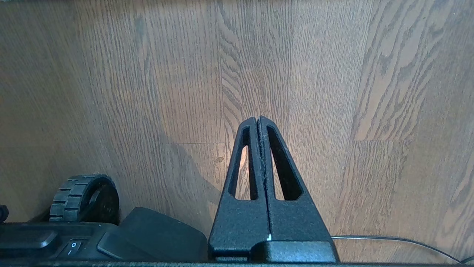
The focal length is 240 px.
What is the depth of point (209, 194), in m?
0.538
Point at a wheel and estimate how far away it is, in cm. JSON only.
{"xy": [86, 197], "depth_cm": 44.0}
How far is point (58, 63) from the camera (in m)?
0.435
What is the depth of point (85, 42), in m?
0.419
